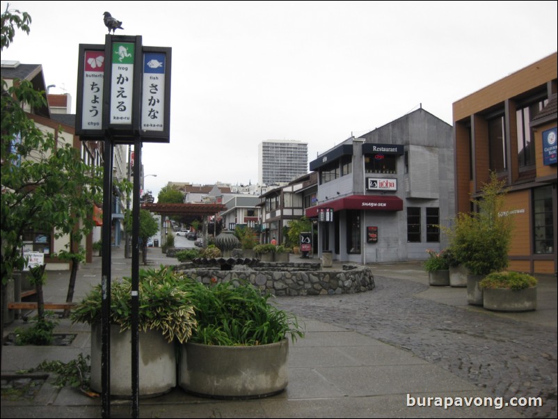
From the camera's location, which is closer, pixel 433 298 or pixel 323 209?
pixel 433 298

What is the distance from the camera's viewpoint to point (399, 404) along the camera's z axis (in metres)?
5.21

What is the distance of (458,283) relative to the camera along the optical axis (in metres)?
17.1

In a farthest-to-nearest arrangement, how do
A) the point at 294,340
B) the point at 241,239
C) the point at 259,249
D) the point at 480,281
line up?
the point at 241,239
the point at 259,249
the point at 480,281
the point at 294,340

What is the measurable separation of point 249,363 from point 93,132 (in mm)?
2746

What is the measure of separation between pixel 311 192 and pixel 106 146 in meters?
49.0

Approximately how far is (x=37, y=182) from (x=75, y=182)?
41 centimetres

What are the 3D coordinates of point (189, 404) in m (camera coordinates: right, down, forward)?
(-0.87, 1.89, 5.12)

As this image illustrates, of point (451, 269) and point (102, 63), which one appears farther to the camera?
point (451, 269)

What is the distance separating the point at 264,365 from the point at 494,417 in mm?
2200

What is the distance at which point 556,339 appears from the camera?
10.7 ft

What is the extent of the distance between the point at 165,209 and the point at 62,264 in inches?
760

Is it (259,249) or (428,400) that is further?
(259,249)

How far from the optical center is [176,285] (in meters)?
6.14

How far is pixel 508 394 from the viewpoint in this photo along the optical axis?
5.42 metres

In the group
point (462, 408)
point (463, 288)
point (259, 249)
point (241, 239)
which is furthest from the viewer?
point (241, 239)

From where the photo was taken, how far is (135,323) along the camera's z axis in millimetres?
4875

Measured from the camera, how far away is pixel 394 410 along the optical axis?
16.4 feet

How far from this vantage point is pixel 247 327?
574 cm

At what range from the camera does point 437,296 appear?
48.7 ft

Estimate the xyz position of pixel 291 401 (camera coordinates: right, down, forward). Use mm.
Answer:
(122, 1914, 5258)

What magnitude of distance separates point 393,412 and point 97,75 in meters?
4.31

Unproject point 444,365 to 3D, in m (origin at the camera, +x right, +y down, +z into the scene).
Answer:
(2.12, 2.01, 6.77)
